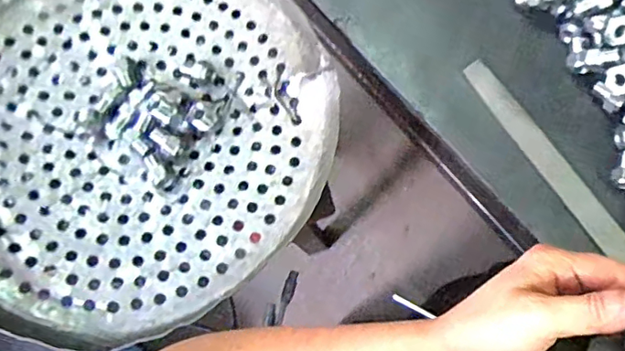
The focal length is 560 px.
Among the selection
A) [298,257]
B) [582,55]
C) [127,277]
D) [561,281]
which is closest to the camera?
[561,281]

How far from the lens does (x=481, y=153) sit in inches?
18.46

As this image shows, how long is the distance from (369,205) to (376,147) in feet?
0.361

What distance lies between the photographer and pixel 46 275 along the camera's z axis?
1.763ft

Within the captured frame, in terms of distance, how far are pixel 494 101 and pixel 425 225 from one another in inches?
23.25

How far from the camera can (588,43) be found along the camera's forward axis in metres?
0.460

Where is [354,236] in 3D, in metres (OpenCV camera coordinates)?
(0.082, 0.115, 1.044)

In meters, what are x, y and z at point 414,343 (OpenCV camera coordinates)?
(0.056, 0.092, 0.297)

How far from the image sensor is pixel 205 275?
0.519 metres

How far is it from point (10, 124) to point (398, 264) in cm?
67.2

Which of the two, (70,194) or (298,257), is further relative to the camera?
(298,257)

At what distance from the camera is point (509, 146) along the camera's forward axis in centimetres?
46.3

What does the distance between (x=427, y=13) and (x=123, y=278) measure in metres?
0.372

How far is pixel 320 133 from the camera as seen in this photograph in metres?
0.532

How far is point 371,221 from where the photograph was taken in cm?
105.0

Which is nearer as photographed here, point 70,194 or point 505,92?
point 505,92

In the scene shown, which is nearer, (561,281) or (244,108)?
(561,281)

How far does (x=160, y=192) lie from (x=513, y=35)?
360 millimetres

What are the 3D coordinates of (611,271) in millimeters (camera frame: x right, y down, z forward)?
(160, 51, 274)

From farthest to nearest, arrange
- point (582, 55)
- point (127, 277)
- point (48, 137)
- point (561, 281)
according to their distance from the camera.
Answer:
point (48, 137) → point (127, 277) → point (582, 55) → point (561, 281)

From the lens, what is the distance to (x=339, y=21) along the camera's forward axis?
532 millimetres

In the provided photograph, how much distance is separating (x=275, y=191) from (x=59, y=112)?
0.755 feet

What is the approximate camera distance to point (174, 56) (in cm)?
60.1
